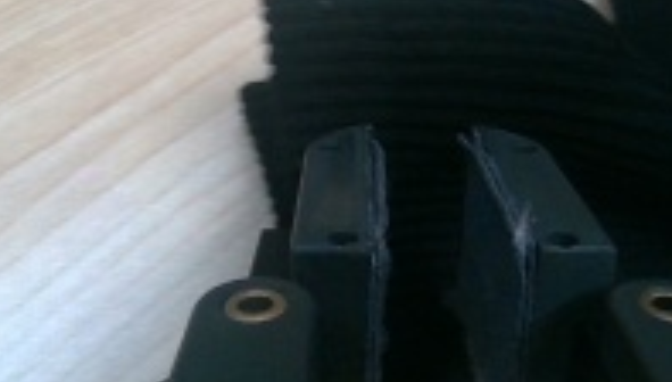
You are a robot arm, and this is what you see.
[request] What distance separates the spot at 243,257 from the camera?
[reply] About 13.3 cm from the camera.
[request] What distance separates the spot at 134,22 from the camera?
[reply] About 15.6 cm from the camera.
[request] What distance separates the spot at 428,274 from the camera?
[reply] About 10.8 cm from the camera.
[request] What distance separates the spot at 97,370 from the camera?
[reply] About 12.4 cm from the camera.
